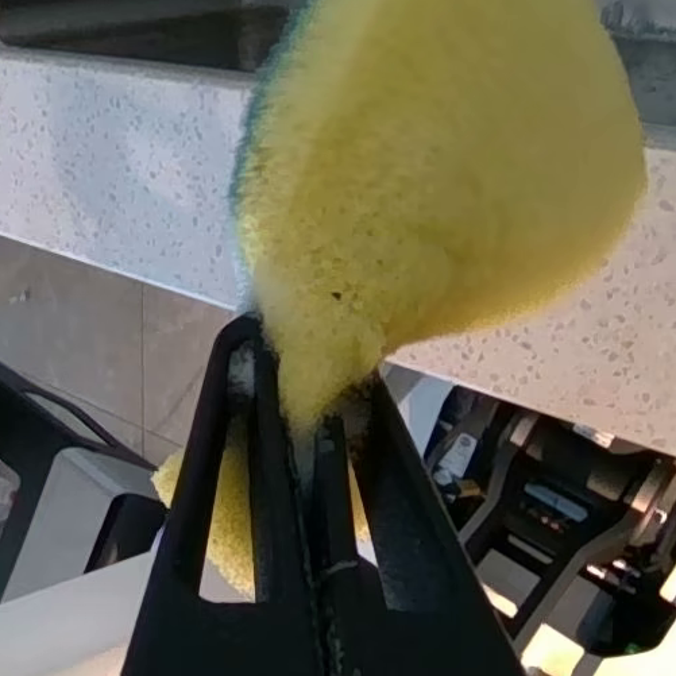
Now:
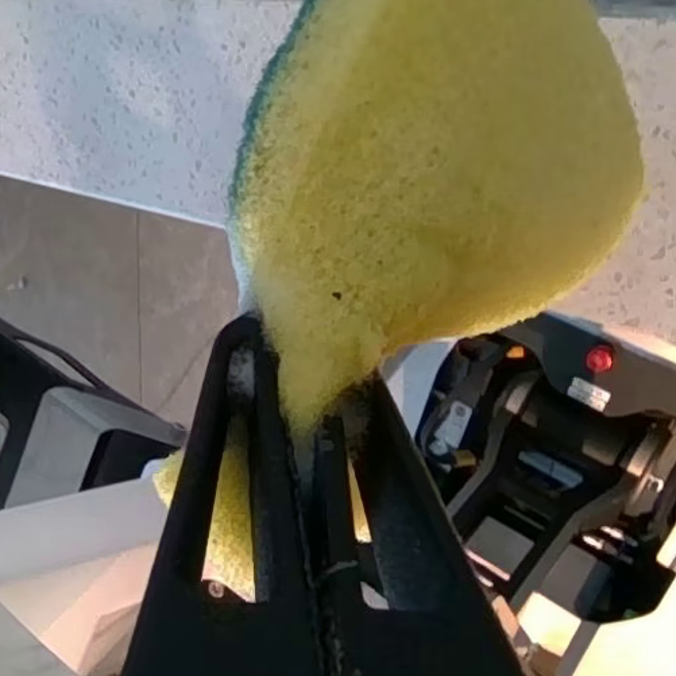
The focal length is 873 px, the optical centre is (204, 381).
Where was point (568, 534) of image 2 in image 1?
[574, 568]
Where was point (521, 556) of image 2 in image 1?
[527, 590]
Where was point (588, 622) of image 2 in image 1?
[592, 655]
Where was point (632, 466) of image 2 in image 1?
[636, 501]
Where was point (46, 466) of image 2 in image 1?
[57, 525]
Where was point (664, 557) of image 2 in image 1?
[668, 592]
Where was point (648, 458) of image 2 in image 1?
[653, 493]
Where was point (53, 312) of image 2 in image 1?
[55, 325]
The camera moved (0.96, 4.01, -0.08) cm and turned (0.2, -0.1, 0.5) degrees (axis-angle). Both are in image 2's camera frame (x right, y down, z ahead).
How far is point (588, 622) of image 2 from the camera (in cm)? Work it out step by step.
In image 1: (592, 655)
Lens distortion: small
Without the rotation = (592, 655) rotated by (-0.2, 0.1, -0.5) degrees = (597, 655)
Disparity in y = 655 - 622 = 33 px
Pixels from centre = 655 - 381 = 274 px
Depth = (focal length × move down - pixels from centre × move ahead) / disparity = (873 × 4.01 - 274 × (-0.08)) / 33 = (3500.73 - (-21.92)) / 33 = 3522.65 / 33 = 106.7 cm
